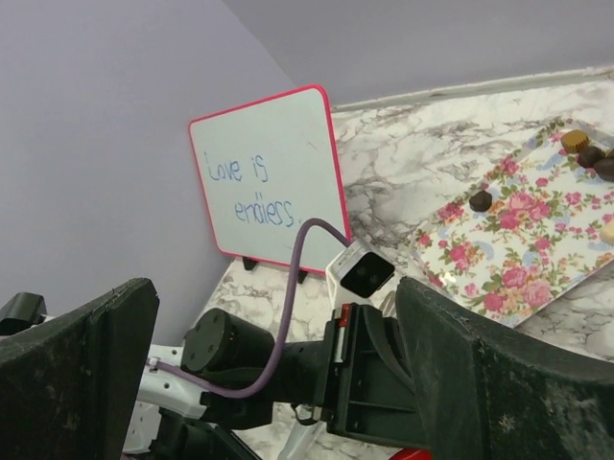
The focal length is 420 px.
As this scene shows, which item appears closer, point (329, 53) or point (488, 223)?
point (488, 223)

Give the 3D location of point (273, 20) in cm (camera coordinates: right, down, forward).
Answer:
(-7.2, -45.2, 89.5)

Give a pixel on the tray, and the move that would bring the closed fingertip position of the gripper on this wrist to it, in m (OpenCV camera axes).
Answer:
(541, 240), offset (0.308, -0.007, 0.388)

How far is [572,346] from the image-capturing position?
0.455m

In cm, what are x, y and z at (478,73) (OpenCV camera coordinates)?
(30.9, -28.4, 76.5)

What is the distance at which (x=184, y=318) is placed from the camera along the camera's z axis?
3.064ft

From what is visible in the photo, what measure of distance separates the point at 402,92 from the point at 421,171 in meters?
0.252

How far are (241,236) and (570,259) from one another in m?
0.574

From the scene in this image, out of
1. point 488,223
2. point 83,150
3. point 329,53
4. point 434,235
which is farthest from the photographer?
point 329,53

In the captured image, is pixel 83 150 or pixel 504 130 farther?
pixel 83 150

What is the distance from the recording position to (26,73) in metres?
0.683

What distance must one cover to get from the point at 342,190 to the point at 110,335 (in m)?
0.531

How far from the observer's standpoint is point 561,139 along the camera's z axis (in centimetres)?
57.8

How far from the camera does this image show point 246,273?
884 mm

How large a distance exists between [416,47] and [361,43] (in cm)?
11.7

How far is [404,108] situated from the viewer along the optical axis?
2.842 feet

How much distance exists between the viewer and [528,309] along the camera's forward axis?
1.642 ft

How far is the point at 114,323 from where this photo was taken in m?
0.110
